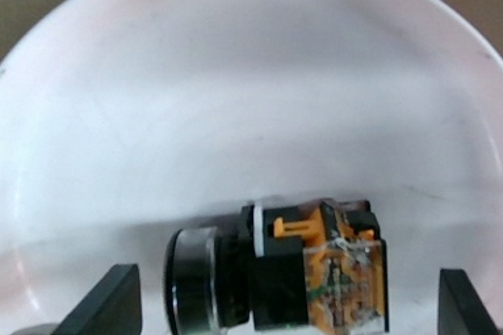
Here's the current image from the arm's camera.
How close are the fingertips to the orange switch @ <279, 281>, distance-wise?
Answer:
1.8 cm.
